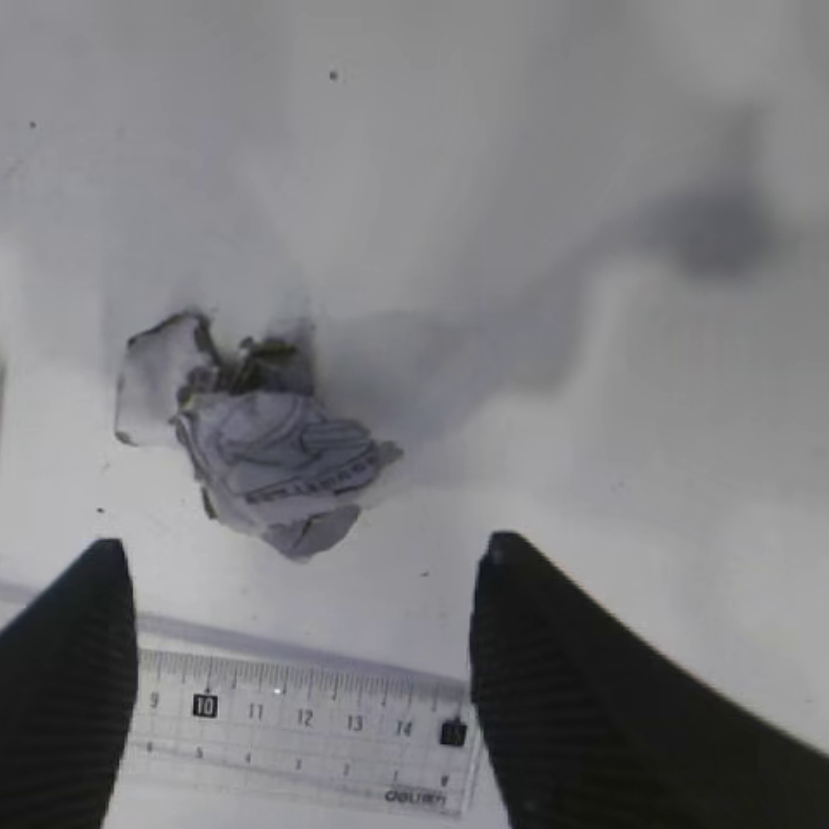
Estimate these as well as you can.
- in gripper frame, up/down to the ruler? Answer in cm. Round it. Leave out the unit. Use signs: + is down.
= 6
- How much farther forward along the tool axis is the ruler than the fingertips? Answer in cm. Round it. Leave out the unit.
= 3
